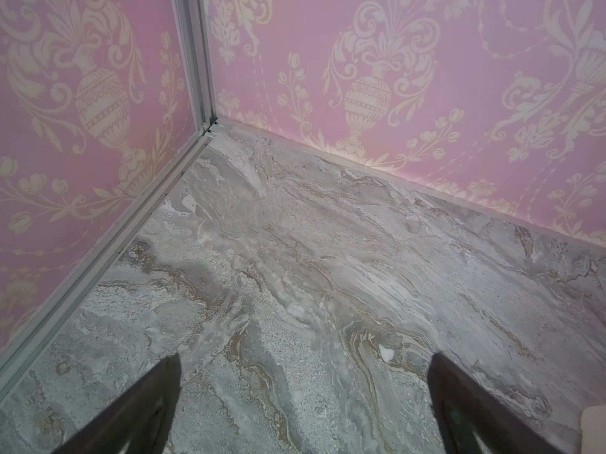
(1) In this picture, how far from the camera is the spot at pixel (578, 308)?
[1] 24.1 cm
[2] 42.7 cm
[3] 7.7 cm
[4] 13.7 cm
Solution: [2] 42.7 cm
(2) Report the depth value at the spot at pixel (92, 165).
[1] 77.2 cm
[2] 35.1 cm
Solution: [2] 35.1 cm
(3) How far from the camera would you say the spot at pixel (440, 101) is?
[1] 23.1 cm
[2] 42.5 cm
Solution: [2] 42.5 cm
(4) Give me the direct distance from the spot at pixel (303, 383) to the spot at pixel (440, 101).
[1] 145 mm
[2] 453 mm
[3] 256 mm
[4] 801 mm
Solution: [2] 453 mm
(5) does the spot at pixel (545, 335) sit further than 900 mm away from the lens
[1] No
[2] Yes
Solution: [1] No
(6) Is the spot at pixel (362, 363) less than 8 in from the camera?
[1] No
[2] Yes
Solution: [1] No
